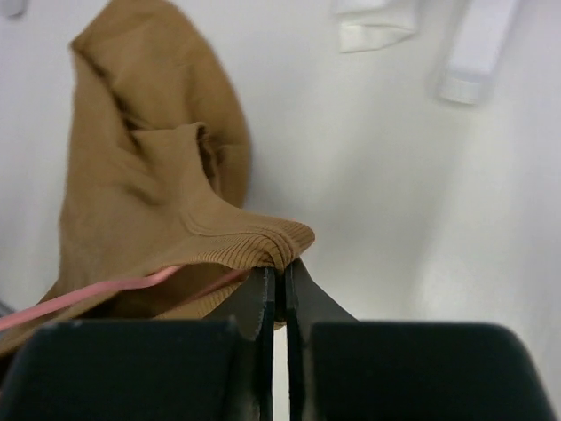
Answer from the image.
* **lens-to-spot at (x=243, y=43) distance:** 323 mm
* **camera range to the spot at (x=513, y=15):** 248 mm
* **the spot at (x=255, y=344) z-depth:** 42 mm
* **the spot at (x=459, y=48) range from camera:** 243 mm
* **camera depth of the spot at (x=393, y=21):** 259 mm
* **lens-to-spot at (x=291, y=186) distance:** 294 mm
